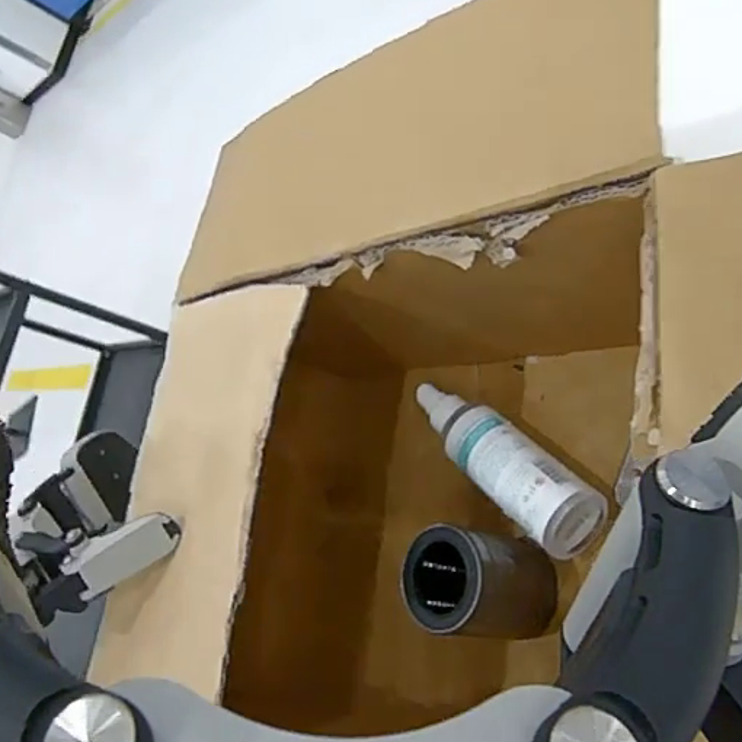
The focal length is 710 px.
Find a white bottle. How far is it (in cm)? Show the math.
Position in the image: (509, 461)
Endpoints: (480, 490), (529, 435)
Span in pixels = sqrt((529 - 480)^2 + (490 - 435)^2) = 74 px
Real span ≈ 4.0 cm
Depth = focal length * real span / span in pixels = 710 * 4.0 / 74 = 38.4 cm
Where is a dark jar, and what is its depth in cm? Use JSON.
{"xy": [477, 576], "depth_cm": 34.3}
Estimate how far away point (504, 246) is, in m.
0.296
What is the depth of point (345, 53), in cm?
212.1
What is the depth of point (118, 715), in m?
0.061
